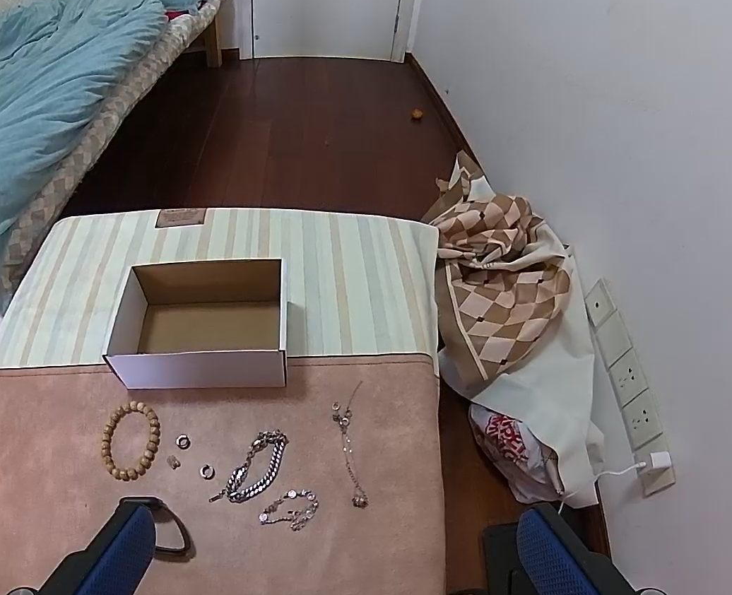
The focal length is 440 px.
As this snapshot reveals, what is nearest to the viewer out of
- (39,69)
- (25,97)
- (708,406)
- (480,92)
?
(708,406)

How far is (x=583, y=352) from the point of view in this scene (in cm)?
84.1

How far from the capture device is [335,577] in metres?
0.325

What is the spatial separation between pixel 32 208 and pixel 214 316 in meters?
0.470

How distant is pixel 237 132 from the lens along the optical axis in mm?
1624

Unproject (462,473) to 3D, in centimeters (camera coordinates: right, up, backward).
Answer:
(20.7, -36.0, -84.2)

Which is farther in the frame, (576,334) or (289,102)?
(289,102)

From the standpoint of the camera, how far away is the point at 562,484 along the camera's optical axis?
26.41 inches

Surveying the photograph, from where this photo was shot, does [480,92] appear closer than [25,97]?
No

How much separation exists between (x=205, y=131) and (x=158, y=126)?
245 mm

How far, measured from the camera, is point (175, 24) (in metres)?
1.294

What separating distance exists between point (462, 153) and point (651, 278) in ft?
2.257

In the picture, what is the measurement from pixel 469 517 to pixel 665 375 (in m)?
0.477

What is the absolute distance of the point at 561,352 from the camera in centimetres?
85.3

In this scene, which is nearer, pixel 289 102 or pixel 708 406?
pixel 708 406

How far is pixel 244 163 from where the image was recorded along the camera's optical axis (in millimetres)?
1477

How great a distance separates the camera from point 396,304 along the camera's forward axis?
53.4 cm

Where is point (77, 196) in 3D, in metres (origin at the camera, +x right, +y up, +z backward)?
(-1.023, 0.421, -1.307)

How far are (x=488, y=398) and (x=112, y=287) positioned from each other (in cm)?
69.5

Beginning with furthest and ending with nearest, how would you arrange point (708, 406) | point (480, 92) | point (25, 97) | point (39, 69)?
point (480, 92)
point (39, 69)
point (25, 97)
point (708, 406)

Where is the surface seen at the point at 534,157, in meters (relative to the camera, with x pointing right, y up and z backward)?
(0.464, 0.404, -1.107)

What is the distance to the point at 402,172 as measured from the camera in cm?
153.5

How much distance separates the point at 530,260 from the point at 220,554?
794 mm
